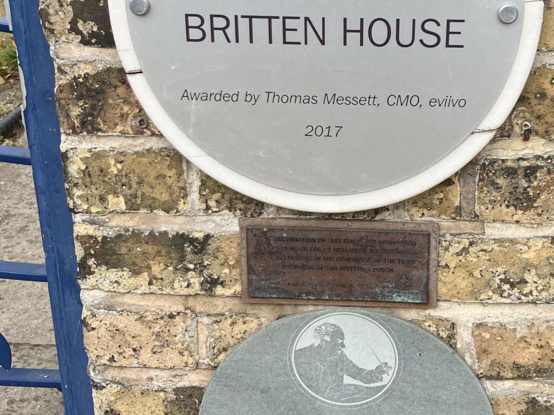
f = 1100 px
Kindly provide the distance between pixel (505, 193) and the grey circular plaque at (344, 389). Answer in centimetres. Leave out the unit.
23.6

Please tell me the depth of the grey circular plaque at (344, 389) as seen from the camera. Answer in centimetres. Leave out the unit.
101.0

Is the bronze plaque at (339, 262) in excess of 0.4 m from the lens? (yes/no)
yes

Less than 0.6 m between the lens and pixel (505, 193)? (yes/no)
no

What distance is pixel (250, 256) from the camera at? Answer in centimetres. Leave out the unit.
98.0

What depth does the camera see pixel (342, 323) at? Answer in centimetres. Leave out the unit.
99.9

